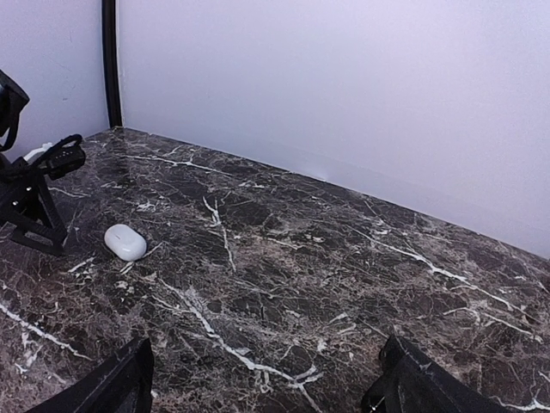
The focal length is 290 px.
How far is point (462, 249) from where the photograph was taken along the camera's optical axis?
1.301 feet

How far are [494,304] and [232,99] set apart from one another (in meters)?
0.59

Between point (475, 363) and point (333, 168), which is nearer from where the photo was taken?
point (475, 363)

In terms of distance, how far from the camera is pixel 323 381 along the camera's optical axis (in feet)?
0.74

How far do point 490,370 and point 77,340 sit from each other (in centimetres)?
42.9

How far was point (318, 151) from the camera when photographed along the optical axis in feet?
1.83

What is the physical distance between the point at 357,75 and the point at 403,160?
0.17m

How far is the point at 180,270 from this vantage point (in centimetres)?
32.8

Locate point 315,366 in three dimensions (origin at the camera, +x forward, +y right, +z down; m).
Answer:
(0.239, 0.045, 0.145)

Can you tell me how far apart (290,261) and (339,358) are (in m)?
0.14

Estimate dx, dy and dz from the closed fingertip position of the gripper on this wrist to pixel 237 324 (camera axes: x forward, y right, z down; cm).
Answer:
(18.0, -2.9, 6.3)

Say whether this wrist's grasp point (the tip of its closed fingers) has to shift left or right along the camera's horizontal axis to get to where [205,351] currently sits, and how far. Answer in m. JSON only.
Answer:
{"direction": "left", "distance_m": 0.056}

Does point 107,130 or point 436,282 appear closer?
point 436,282

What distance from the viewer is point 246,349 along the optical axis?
0.25 meters

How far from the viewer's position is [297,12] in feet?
1.46

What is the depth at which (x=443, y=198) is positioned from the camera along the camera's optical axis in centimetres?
47.6

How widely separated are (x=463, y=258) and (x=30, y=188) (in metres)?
0.57

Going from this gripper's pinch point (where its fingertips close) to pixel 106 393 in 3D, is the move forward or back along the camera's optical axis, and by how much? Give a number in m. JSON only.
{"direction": "back", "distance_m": 0.033}

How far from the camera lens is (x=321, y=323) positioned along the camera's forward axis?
0.920 feet

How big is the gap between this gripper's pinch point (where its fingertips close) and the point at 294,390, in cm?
16.4

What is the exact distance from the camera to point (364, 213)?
0.46 metres

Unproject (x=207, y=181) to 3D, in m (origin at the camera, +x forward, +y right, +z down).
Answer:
(0.511, -0.104, -0.046)

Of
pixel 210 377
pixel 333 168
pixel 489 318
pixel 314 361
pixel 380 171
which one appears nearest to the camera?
pixel 210 377

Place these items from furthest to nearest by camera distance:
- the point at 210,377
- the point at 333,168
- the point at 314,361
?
the point at 333,168 > the point at 314,361 > the point at 210,377

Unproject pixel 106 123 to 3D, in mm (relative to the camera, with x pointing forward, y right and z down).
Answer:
(771, -482, -251)

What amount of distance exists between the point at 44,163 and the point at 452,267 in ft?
1.82

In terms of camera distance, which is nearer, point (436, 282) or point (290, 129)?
point (436, 282)
